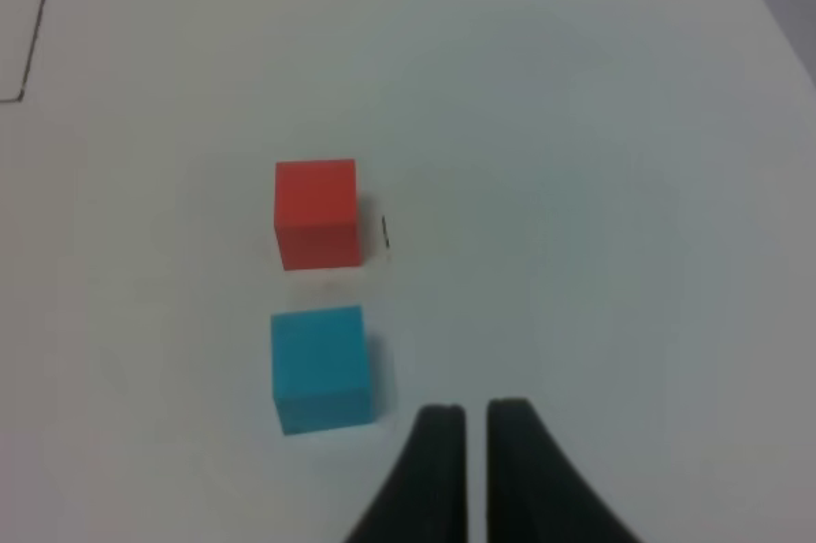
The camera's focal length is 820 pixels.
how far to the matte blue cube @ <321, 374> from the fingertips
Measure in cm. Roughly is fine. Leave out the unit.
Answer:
23
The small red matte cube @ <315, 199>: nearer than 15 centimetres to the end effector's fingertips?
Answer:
No.
